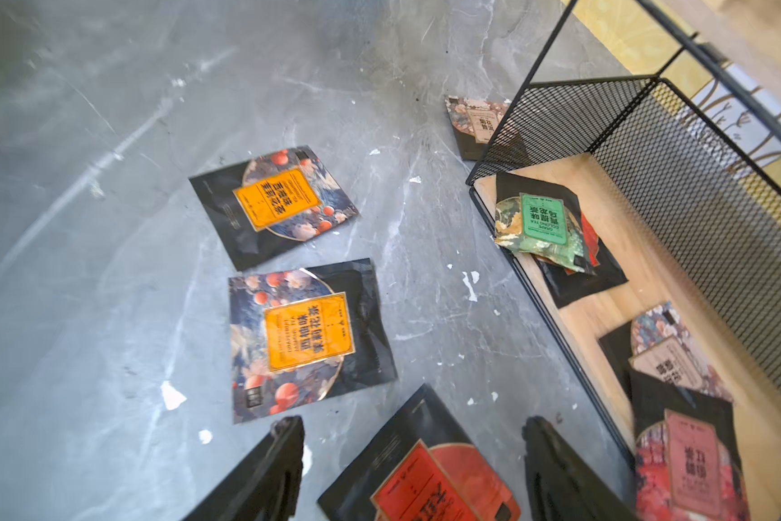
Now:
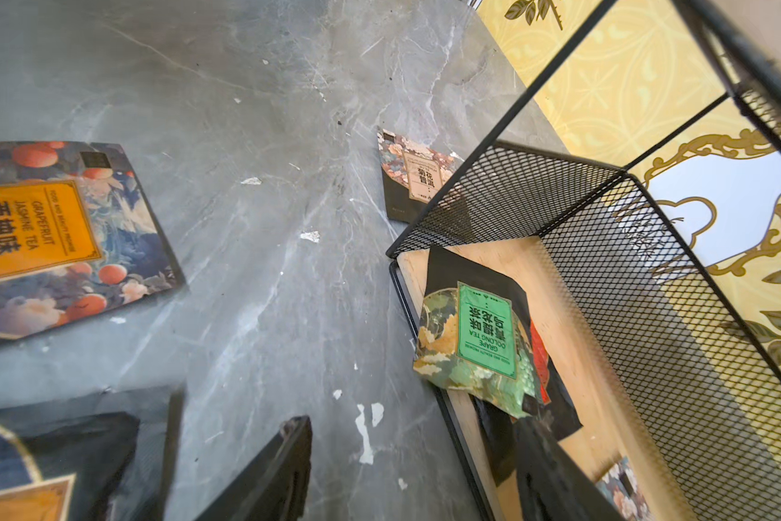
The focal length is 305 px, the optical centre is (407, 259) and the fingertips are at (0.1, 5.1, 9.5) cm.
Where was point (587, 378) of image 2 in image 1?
[637, 253]
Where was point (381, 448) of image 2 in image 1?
[481, 294]
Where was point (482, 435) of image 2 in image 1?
[546, 283]
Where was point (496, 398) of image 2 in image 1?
[553, 257]
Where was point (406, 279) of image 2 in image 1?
[482, 196]
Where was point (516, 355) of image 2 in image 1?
[568, 233]
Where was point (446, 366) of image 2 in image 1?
[516, 241]
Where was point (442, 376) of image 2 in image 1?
[514, 247]
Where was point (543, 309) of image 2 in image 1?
[595, 208]
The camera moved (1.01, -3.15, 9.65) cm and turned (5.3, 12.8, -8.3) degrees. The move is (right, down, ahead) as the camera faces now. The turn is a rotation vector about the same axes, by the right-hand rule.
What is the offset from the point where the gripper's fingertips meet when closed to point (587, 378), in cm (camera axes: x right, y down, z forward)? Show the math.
In image 1: (637, 253)
Lens distortion: small, but non-square pixels can throw off triangulation
Estimated depth ≈ 22.0 cm
Right of the camera ≈ 12.9 cm
Down from the camera ≈ 8.0 cm
From the fingertips = (right, down, depth) - fingertips = (12.9, 8.0, 22.0) - (0.1, 5.1, 9.5) = (12.8, 2.9, 12.5) cm
Would closing now pinch that exact spot? no
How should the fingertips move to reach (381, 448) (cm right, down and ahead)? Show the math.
In image 1: (481, 294)
Lens distortion: small
Corrected for the turn = (481, 294) rotated by (-5.3, -12.8, 8.3) degrees = (405, 327)
Shift in y = 327 - 448 = -121 px
Pixels from centre = 327 - 259 = 68 px
Depth = (focal length · move down - pixels from centre · move ahead) / shift = (305 · (-3.15) - 68 · 9.65) / (-121) = (-960.75 - 656.2) / (-121) = -1616.95 / (-121) = 13.4 cm
Right of the camera ≈ -1.2 cm
Down from the camera ≈ 7.8 cm
From the fingertips = (right, down, depth) - fingertips = (-1.2, 7.8, 13.4) - (0.1, 5.1, 9.5) = (-1.3, 2.7, 3.9) cm
Would closing now pinch that exact spot? no
